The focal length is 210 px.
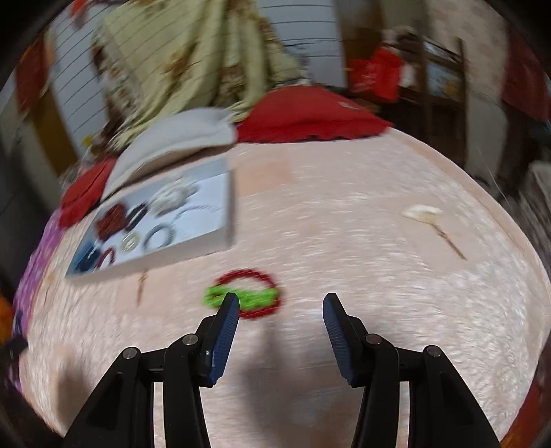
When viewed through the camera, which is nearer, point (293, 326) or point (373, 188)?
point (293, 326)

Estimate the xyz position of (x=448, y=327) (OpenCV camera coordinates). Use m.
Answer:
(0.155, 0.075, 0.134)

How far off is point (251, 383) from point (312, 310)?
0.271ft

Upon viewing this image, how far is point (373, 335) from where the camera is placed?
76mm

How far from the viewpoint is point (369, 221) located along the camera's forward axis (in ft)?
0.779

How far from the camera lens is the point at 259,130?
1.539ft

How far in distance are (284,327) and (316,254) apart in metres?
0.084

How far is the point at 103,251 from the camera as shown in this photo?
0.981 ft

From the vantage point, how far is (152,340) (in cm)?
17.9

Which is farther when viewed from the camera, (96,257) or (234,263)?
(96,257)

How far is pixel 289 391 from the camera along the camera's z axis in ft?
0.445

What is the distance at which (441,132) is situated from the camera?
0.740 meters

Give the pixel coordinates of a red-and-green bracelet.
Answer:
(250, 293)

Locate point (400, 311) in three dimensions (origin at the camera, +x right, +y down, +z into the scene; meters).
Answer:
(0.110, 0.059, 0.160)

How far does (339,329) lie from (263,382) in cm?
10.0

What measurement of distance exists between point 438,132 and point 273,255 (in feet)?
3.658

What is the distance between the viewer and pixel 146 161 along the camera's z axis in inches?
16.58
